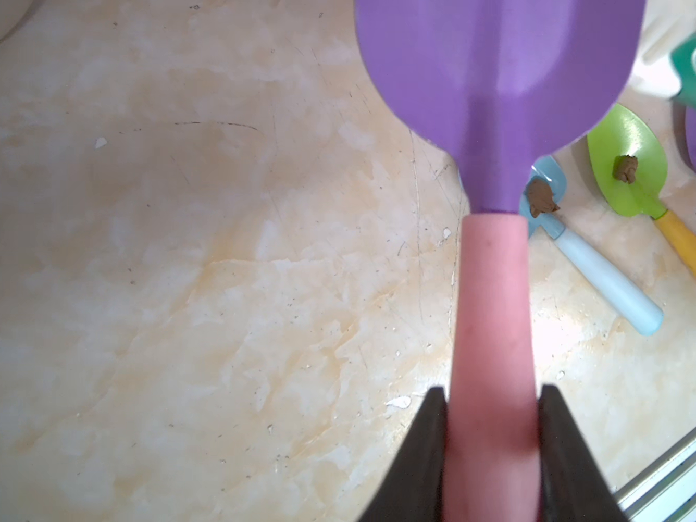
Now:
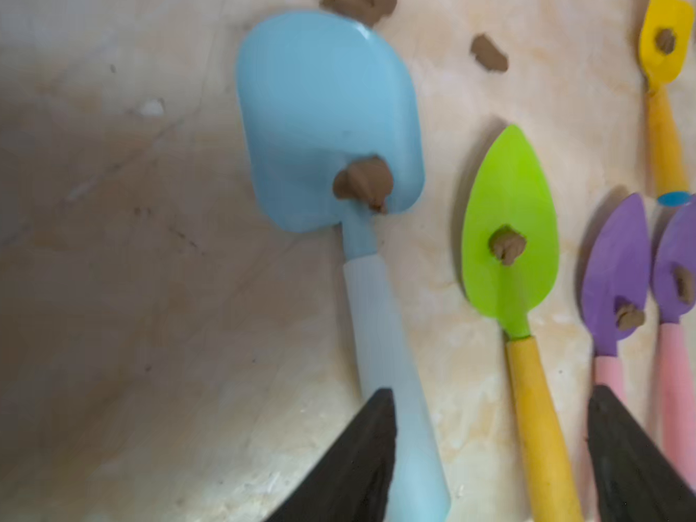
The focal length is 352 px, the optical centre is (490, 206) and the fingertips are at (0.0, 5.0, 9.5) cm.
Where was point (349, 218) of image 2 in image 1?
[544, 221]
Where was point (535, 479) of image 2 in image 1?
out of view
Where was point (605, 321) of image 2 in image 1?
out of view
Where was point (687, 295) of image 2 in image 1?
out of view
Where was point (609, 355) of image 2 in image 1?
out of view
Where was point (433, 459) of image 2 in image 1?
[642, 295]
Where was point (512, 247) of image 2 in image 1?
[630, 170]
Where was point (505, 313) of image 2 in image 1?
[644, 206]
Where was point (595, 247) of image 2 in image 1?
[686, 121]
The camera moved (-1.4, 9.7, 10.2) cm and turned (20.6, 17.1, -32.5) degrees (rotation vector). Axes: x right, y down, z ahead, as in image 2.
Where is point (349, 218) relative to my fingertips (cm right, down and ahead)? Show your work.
Same point in image 1: (544, 221)
Lens distortion: small
With the camera's turn undone = (544, 221) rotated by (-20.6, -17.1, 32.5) degrees = (386, 349)
Shift in y = 349 - 218 = 131 px
Pixels from centre = 349 - 206 = 143 px
Depth = (focal length * move down - pixels from centre * move ahead) / shift = (352 * 9.7 - 143 * 10.2) / 131 = (3414.4 - 1458.6) / 131 = 1955.8 / 131 = 14.9 cm
Right of the camera = (x - centre x) * depth / focal length = (349 - 490) * 14.9 / 352 = -6.0 cm
Down from the camera = (y - centre y) * depth / focal length = (218 - 206) * 14.9 / 352 = 0.5 cm
Offset = (right, down, depth) - fingertips = (-6.0, 0.5, 14.9) - (0.0, 5.0, 9.5) = (-6.0, -4.5, 5.4) cm
Would closing now pinch that exact spot? no
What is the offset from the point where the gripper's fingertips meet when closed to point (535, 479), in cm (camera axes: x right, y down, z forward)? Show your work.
Same point in image 1: out of view, so can't triangulate
Depth ~ 17.5 cm
Right of the camera ~ 2.2 cm
Down from the camera ~ 12.7 cm
Offset = (right, down, depth) - fingertips = (2.2, 12.7, 17.5) - (0.0, 5.0, 9.5) = (2.2, 7.7, 8.0) cm
Would closing now pinch that exact spot? no
